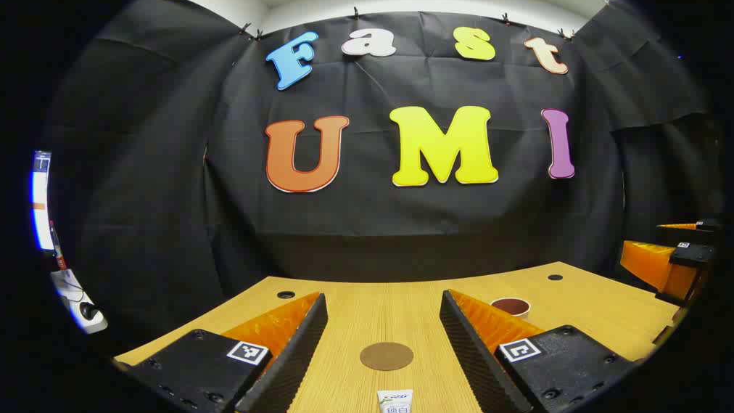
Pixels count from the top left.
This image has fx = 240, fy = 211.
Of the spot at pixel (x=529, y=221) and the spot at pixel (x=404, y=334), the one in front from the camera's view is the spot at pixel (x=404, y=334).
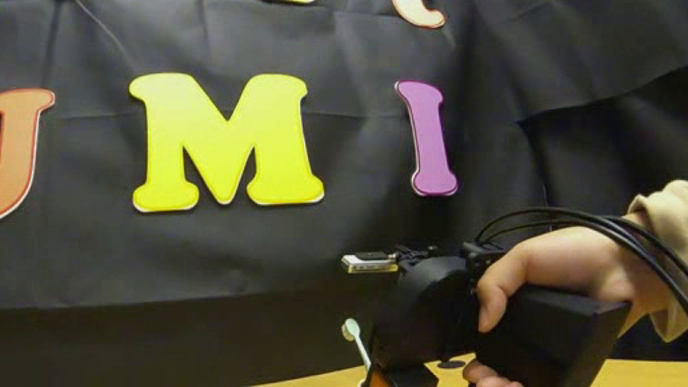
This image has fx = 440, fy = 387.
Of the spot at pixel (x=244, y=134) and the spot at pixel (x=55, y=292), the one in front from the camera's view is the spot at pixel (x=55, y=292).
